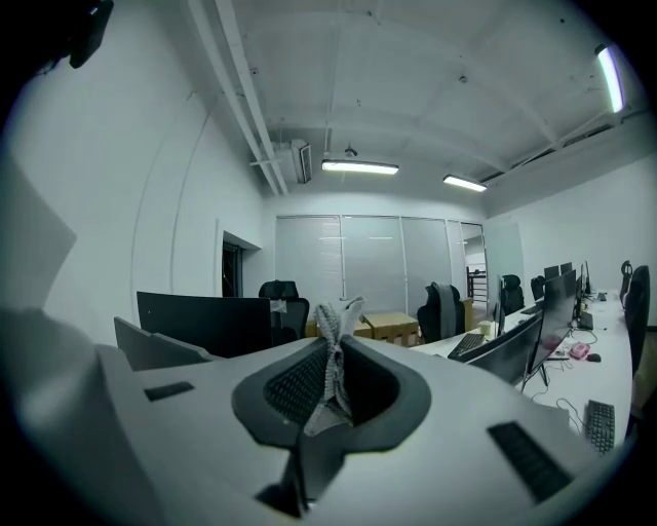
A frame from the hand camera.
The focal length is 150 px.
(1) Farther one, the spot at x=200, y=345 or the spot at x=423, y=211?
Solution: spot at x=423, y=211
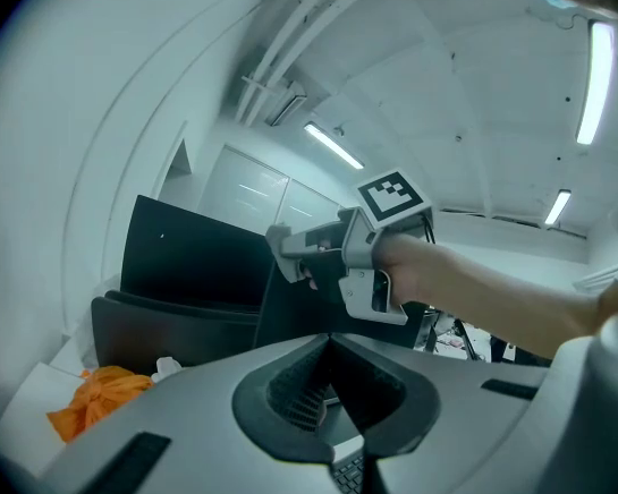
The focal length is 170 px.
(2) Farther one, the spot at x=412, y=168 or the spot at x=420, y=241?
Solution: spot at x=412, y=168
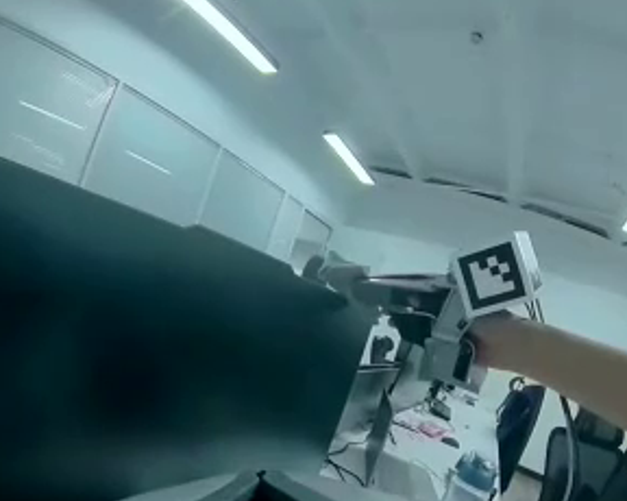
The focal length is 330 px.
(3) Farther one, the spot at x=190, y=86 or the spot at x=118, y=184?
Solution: spot at x=190, y=86
